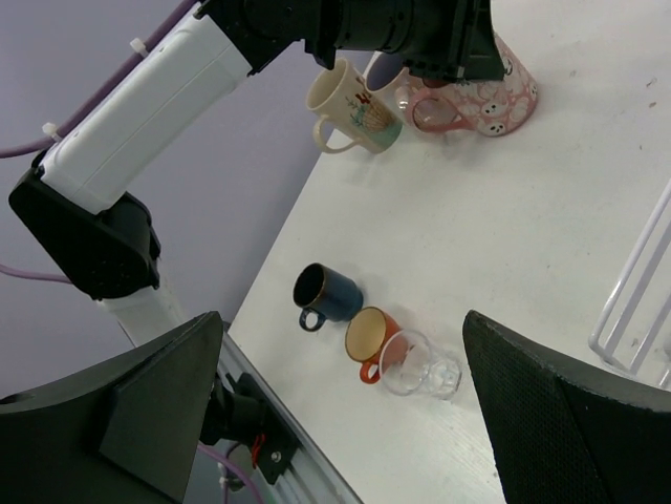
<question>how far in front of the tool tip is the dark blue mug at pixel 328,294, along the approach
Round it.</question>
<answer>It's 22 cm.</answer>
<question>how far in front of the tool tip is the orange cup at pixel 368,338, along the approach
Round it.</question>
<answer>It's 15 cm.</answer>
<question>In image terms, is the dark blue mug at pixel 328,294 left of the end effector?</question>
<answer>Yes.</answer>
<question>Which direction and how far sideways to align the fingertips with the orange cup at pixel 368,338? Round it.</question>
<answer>Maybe 3 cm right.</answer>
